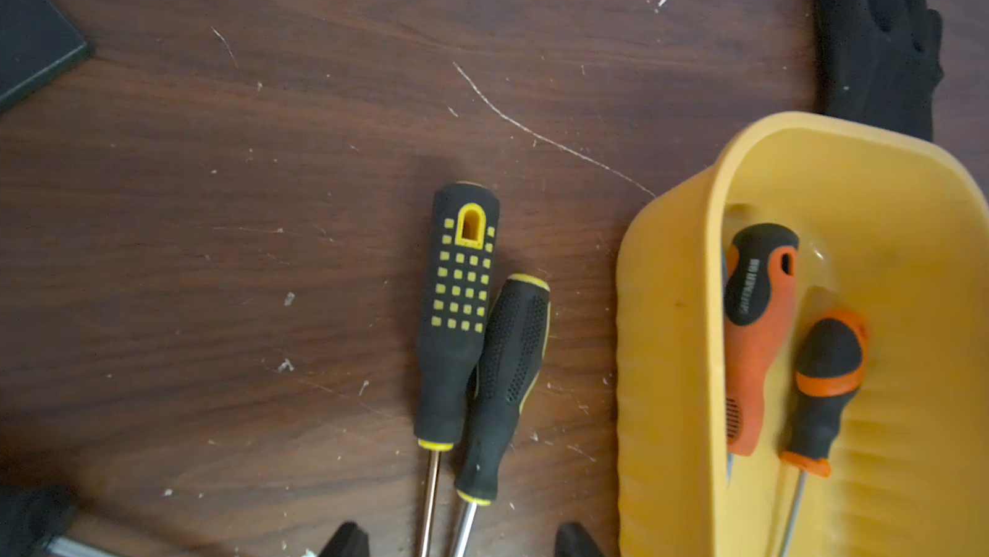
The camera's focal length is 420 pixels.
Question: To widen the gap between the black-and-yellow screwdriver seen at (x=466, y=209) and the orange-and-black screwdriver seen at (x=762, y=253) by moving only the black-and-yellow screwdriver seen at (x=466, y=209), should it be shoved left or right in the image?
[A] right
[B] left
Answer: [B]

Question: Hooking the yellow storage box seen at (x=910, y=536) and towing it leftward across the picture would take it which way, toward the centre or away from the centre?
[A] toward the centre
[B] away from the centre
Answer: [A]

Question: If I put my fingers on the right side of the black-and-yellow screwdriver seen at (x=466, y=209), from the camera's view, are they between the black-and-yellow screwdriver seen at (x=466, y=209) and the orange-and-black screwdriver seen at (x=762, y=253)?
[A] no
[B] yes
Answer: [B]

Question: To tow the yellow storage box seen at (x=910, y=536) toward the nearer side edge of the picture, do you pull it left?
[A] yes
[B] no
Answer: [B]

